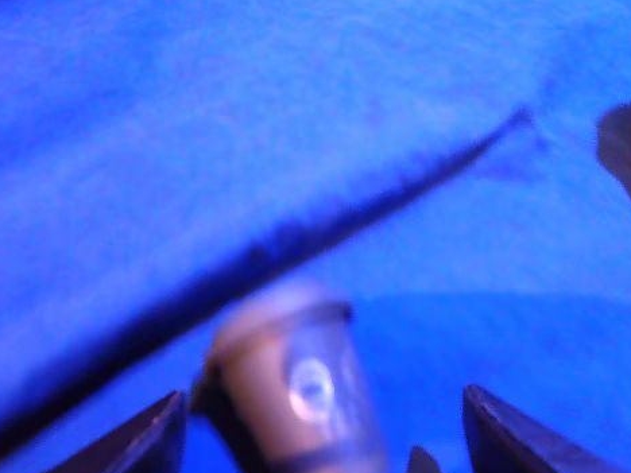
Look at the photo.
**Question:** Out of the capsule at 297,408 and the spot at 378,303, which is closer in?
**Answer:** capsule at 297,408

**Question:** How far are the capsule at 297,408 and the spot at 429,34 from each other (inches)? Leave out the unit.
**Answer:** 7.1

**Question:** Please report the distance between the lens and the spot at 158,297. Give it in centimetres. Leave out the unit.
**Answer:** 13.5

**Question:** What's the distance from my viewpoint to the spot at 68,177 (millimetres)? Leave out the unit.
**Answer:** 176

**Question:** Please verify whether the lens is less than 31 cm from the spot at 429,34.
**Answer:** yes

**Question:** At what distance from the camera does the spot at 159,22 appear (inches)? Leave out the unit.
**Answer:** 9.1

